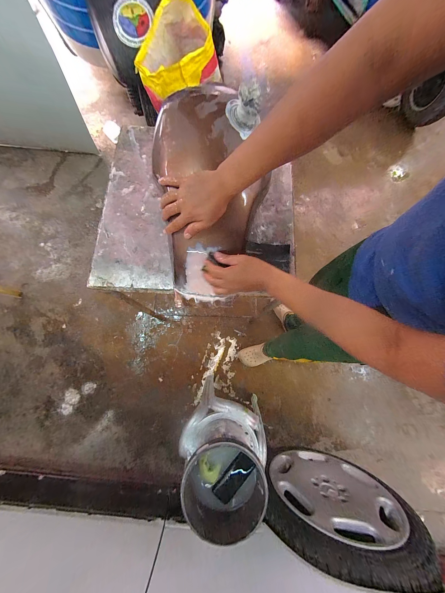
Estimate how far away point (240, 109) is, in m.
0.403
